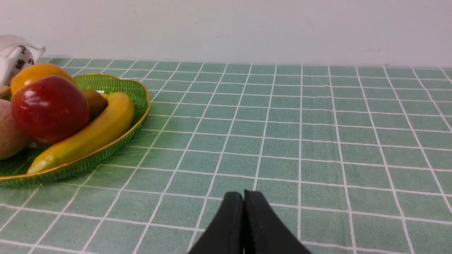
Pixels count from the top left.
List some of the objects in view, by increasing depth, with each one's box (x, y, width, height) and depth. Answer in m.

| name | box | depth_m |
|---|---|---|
| red apple | [11, 75, 78, 70] | 0.357 |
| pink fruit | [0, 99, 30, 61] | 0.374 |
| green tray | [0, 74, 151, 114] | 0.385 |
| yellow banana | [27, 92, 108, 82] | 0.409 |
| orange fruit | [10, 63, 66, 32] | 0.433 |
| brown kiwi | [82, 90, 26, 32] | 0.437 |
| white patterned cloth | [0, 34, 46, 52] | 0.524 |

